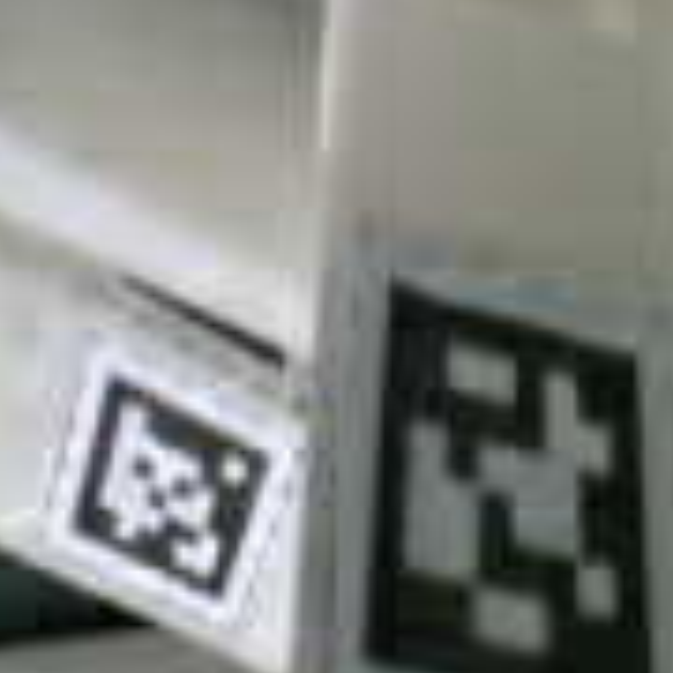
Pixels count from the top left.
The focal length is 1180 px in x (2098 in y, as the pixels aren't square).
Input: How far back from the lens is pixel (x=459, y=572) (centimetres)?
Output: 8 cm.
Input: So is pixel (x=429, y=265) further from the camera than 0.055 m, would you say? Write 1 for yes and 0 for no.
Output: 1
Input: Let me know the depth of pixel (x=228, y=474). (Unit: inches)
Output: 6 in.
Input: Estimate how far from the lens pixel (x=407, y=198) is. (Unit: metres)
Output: 0.09 m.
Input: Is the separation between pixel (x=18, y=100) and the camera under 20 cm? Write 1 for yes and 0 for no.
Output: 1
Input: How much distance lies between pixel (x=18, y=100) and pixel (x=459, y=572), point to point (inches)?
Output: 3 in.
